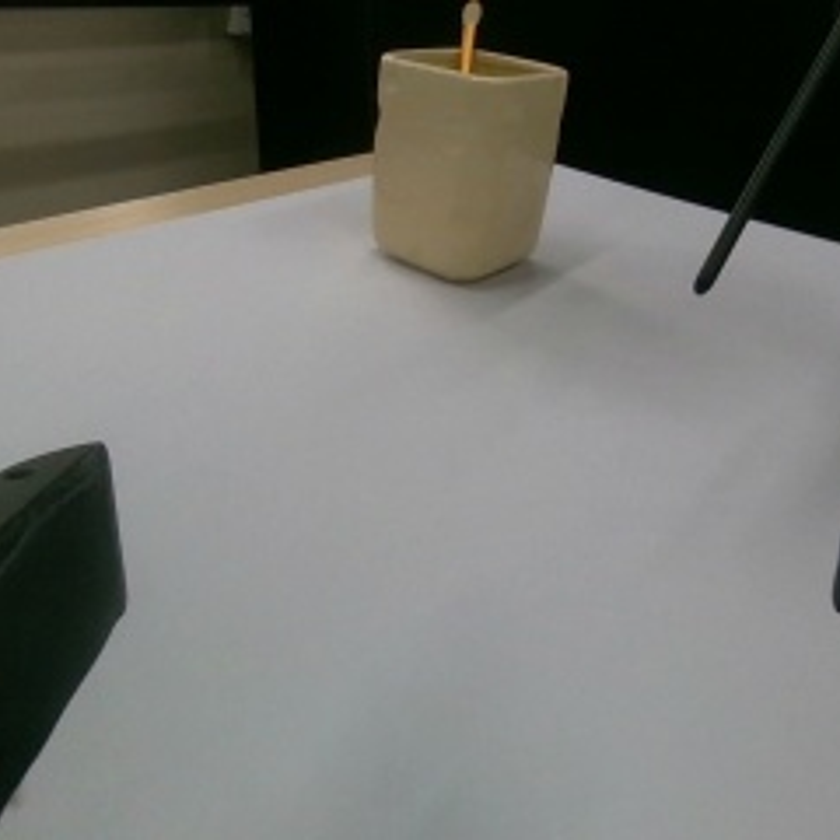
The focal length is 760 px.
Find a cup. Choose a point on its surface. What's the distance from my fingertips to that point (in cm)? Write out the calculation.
Where the fingertips would meet: at (472, 464), depth ≈ 11.2 cm
Cup: at (467, 127), depth ≈ 37.8 cm
Forward = object depth − fingertip depth = 37.8 − 11.2 = 26.6 cm
Right of the fingertips ≈ 2.3 cm
Down from the fingertips ≈ -15.3 cm
Distance = √(forward² + right² + down²) = √(26.6² + 2.3² + (-15.3)²) = 30.8 cm
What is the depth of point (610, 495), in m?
0.28
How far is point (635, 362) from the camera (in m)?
0.37
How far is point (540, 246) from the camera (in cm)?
49.3
